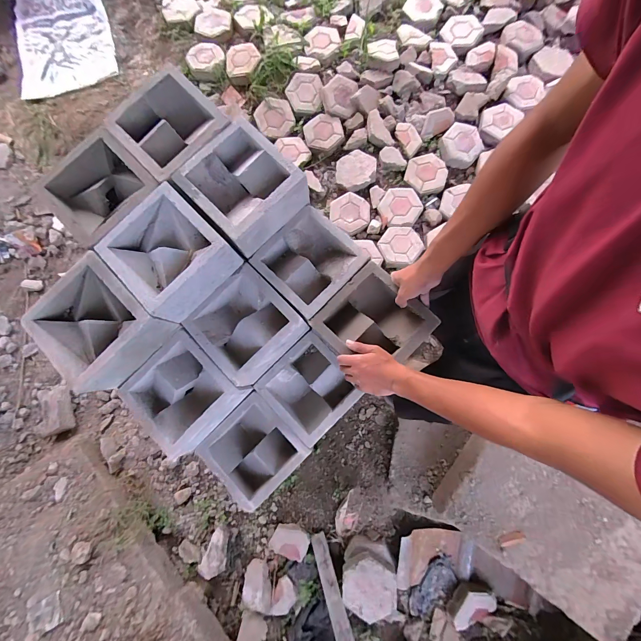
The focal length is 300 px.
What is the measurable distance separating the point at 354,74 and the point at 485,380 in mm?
1737

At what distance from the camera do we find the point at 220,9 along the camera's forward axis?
5.225 feet

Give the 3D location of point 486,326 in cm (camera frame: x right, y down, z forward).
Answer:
(25.5, 0.9, 45.6)

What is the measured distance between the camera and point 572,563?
924 mm

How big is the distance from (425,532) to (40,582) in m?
1.39

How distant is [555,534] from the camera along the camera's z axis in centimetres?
94.9

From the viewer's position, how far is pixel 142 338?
0.59 m

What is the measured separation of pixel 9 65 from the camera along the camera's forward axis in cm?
160.2

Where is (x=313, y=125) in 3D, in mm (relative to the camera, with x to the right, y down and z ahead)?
(-38, -1020, 1550)

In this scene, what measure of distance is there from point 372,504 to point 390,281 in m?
1.04

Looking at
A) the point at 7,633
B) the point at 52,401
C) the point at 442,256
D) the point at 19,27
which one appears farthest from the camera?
the point at 19,27

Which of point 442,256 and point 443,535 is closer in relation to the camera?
point 442,256

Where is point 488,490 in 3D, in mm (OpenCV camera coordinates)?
(564, 570, 997)

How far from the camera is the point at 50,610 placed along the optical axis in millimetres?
977

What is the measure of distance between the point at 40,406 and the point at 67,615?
2.875 ft

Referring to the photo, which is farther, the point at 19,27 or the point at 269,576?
the point at 19,27

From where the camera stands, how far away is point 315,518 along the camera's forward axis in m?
1.27

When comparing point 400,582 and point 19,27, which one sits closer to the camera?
point 400,582

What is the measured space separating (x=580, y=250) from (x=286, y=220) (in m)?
0.54

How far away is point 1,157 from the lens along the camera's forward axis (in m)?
1.54

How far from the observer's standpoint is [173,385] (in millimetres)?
649

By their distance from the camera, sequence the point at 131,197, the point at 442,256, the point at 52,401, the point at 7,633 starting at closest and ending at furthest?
1. the point at 442,256
2. the point at 131,197
3. the point at 7,633
4. the point at 52,401

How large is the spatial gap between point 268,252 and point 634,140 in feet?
1.97
